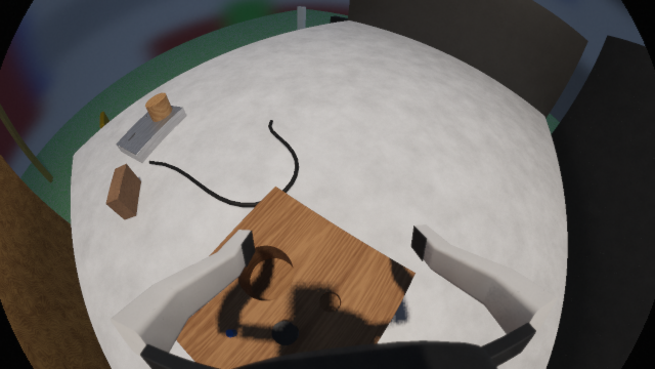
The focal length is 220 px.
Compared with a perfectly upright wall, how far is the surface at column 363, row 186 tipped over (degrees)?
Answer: 90
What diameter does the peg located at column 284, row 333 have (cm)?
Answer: 1.9
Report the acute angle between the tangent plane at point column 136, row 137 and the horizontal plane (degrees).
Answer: 1
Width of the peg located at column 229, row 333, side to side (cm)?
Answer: 0.7
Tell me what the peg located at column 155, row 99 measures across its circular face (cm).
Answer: 5.4
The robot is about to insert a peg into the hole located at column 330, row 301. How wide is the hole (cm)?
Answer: 1.7
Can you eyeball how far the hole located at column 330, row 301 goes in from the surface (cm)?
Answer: 1.0
